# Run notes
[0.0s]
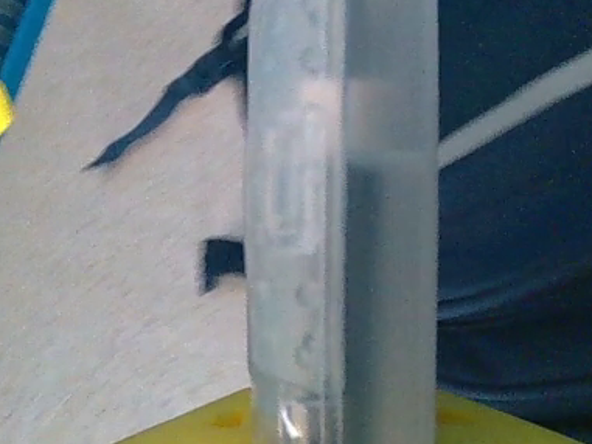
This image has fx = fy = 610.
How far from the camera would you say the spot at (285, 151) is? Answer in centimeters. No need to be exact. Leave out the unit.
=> 6
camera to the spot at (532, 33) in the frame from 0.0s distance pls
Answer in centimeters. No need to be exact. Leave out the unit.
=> 22
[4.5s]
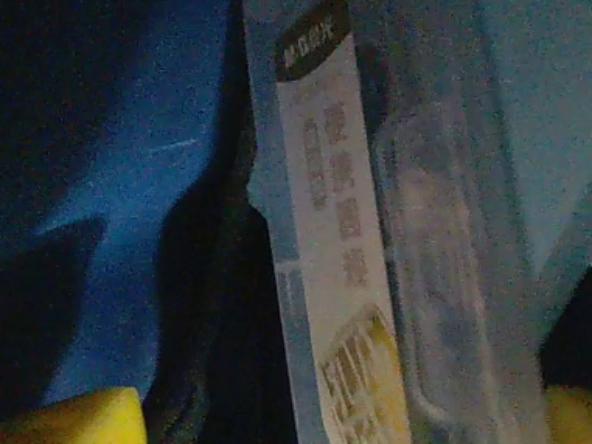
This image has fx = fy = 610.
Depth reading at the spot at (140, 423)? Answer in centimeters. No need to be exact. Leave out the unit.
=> 10
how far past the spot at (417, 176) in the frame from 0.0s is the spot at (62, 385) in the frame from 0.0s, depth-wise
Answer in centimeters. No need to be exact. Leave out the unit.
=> 43
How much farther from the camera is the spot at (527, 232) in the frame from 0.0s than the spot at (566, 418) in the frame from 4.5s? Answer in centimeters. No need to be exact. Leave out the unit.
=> 11
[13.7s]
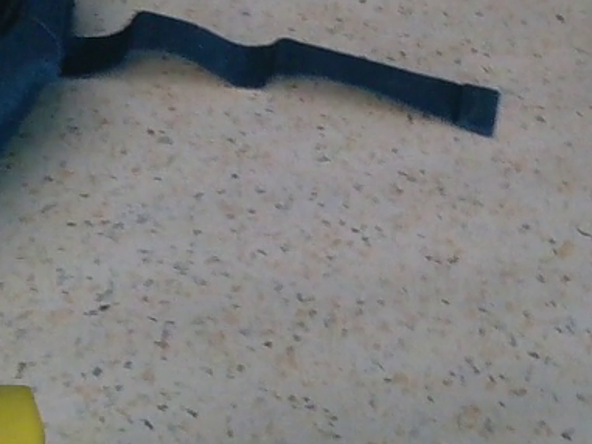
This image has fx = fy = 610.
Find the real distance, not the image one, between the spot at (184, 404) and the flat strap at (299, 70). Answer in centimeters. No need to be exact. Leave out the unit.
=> 14
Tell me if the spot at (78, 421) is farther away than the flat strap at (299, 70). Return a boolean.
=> false
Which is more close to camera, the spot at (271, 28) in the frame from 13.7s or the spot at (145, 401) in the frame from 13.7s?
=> spot at (145, 401) in the frame from 13.7s
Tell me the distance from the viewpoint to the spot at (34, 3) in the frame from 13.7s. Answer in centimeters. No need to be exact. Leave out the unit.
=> 22
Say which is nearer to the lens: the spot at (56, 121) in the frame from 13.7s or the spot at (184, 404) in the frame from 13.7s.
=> spot at (184, 404) in the frame from 13.7s
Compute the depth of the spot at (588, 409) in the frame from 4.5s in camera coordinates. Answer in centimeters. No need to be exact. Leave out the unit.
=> 8
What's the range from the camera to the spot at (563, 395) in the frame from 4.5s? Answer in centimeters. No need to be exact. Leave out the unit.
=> 8
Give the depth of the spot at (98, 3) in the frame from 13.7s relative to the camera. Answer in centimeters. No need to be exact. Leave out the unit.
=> 28
